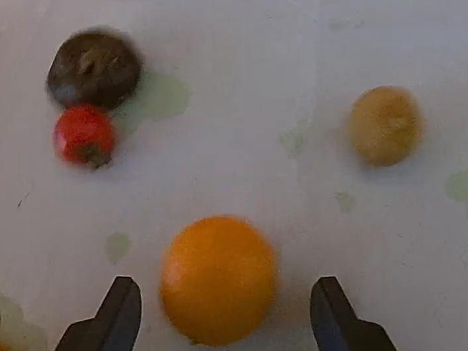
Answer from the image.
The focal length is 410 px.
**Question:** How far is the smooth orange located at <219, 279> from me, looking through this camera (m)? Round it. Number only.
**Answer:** 0.11

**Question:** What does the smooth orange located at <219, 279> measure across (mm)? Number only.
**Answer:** 34

